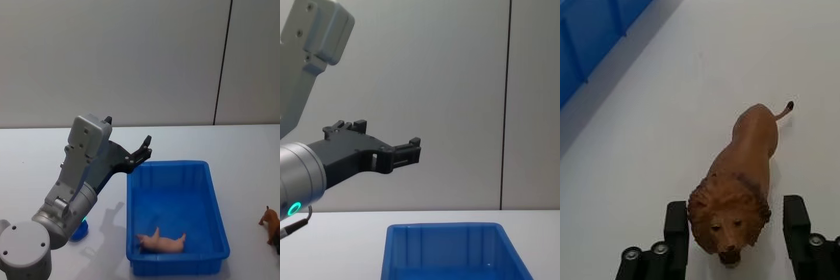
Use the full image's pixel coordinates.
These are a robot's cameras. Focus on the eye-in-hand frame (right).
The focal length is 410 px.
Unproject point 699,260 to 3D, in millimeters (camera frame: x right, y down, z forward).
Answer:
(0, 56, 197)

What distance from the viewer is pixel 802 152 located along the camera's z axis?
0.759 feet

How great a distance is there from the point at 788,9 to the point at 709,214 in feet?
0.66

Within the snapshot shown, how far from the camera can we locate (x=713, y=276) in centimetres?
19.3

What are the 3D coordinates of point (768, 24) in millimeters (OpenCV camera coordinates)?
(50, -84, 288)

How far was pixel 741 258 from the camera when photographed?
0.20 metres

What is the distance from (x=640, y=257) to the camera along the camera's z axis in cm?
14.6

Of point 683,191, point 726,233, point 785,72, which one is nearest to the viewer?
point 726,233

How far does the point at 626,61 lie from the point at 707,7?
0.08 metres

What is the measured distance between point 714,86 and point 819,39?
8.9 cm

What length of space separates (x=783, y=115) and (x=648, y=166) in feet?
0.27

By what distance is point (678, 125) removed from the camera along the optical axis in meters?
0.24

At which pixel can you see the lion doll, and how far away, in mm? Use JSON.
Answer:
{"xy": [746, 153], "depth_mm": 170}

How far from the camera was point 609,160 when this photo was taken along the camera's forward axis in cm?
22.4

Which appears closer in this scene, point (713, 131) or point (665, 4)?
point (713, 131)

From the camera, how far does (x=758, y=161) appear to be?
0.17 metres

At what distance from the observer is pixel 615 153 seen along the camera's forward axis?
0.23m

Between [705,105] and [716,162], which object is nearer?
[716,162]
